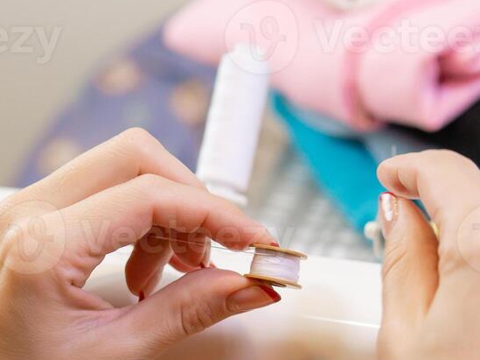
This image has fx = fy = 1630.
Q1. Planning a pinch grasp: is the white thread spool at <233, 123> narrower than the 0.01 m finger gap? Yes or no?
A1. No.

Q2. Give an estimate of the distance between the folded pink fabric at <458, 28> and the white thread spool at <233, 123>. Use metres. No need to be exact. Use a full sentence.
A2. The distance separating the folded pink fabric at <458, 28> and the white thread spool at <233, 123> is roughly 0.20 m.

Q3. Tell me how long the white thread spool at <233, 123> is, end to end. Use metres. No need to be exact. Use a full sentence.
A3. Along its longest axis, the white thread spool at <233, 123> measures 0.06 m.

